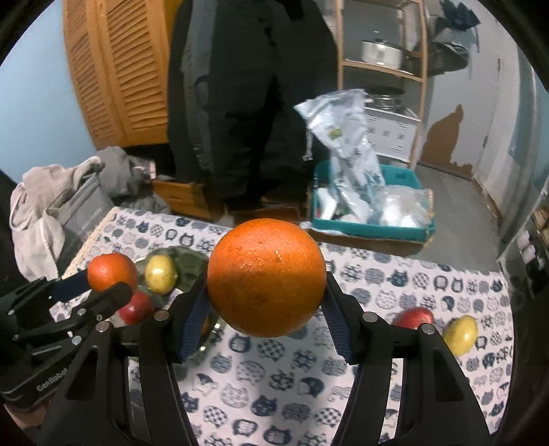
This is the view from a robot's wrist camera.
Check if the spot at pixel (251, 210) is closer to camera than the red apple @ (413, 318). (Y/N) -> N
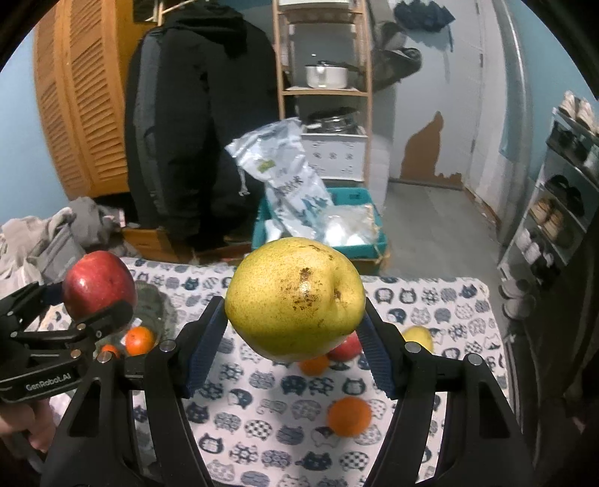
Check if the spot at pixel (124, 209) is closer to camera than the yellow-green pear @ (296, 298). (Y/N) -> N
